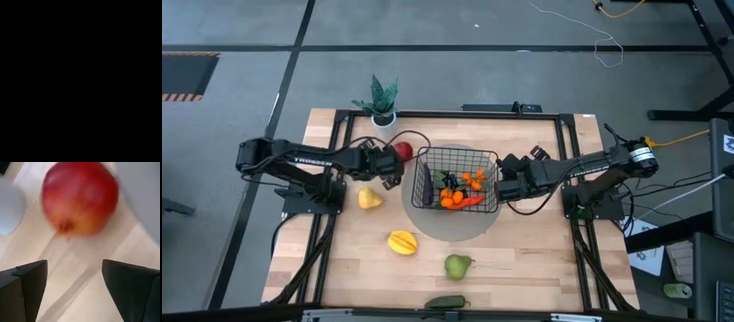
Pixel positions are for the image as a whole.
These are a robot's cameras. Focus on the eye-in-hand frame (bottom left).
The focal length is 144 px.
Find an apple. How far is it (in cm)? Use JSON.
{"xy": [79, 197], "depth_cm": 13.1}
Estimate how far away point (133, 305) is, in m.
0.073
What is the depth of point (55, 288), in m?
0.203
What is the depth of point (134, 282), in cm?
7.2
